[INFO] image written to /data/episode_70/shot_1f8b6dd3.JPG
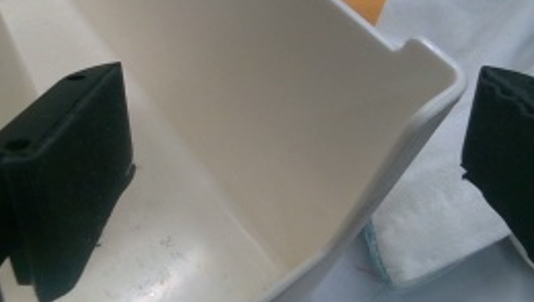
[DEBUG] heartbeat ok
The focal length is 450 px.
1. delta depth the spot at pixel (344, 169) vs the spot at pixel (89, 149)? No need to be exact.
0.06 m
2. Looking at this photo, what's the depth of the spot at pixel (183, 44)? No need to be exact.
0.19 m
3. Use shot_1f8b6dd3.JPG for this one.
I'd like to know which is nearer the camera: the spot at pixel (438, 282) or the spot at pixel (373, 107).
The spot at pixel (373, 107)
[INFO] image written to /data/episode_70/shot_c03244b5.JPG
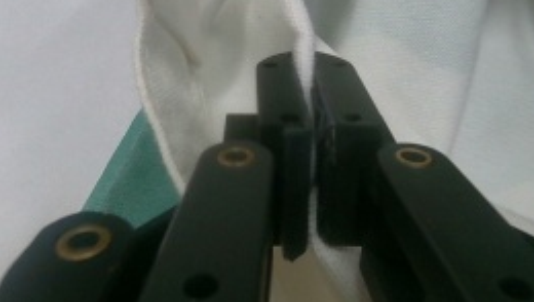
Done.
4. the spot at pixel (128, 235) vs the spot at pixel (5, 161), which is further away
The spot at pixel (5, 161)
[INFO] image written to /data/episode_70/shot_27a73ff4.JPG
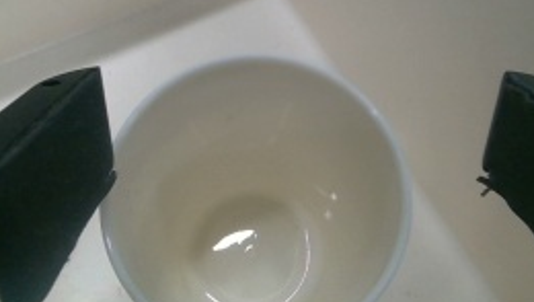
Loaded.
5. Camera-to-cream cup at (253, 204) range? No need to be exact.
0.20 m
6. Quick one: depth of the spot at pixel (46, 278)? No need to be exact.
0.07 m
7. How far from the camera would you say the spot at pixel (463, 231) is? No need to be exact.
0.20 m
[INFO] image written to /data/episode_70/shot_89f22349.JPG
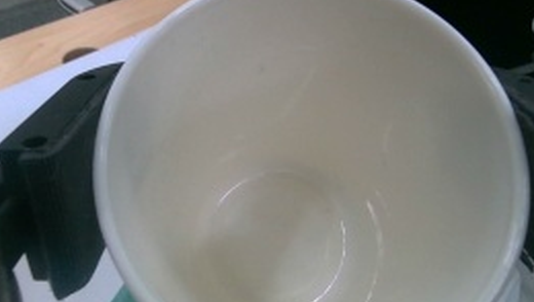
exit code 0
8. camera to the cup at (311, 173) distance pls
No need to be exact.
0.13 m
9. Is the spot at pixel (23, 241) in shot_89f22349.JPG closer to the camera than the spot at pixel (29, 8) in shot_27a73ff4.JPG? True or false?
True
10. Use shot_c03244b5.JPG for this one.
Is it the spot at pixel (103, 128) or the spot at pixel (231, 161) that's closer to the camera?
The spot at pixel (231, 161)
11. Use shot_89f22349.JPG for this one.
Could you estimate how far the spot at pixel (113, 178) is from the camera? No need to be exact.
0.08 m
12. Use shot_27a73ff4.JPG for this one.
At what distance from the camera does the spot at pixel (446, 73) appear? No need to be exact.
0.17 m
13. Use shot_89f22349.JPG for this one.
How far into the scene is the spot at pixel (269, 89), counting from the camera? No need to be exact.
0.11 m
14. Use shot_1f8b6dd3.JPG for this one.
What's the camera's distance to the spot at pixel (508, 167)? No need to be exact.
0.09 m
